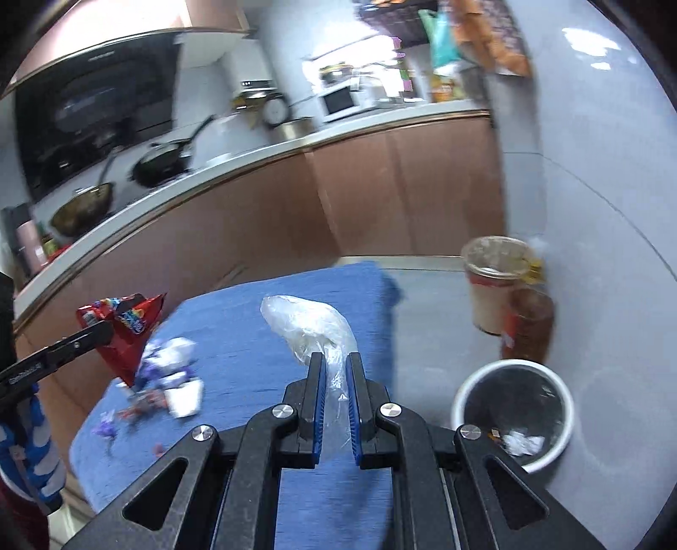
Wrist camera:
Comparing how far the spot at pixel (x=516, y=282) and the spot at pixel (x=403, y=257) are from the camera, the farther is the spot at pixel (x=403, y=257).
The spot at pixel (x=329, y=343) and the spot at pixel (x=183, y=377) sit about 359 mm from each other.
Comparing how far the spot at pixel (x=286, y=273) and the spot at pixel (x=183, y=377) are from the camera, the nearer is the spot at pixel (x=183, y=377).
